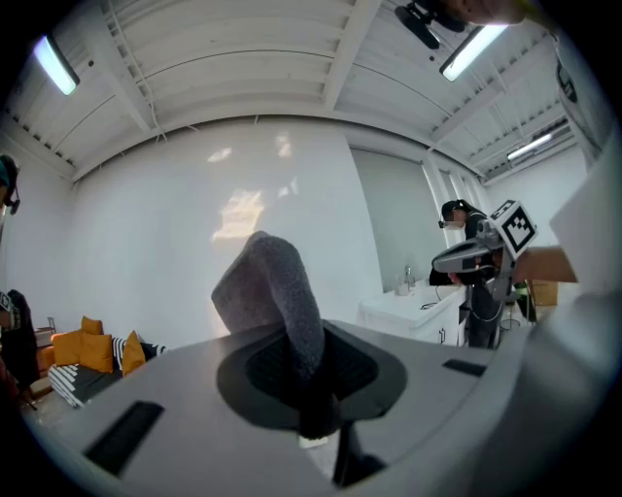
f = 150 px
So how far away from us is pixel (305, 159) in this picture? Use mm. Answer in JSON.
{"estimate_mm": 1227}
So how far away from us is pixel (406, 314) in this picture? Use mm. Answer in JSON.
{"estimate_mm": 710}
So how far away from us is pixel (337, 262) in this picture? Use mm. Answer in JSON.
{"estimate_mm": 1124}
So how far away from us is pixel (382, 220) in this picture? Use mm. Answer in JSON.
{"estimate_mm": 1502}
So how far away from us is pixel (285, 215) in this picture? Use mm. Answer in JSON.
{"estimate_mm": 1103}
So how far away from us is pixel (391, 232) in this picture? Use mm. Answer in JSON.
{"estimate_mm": 1506}
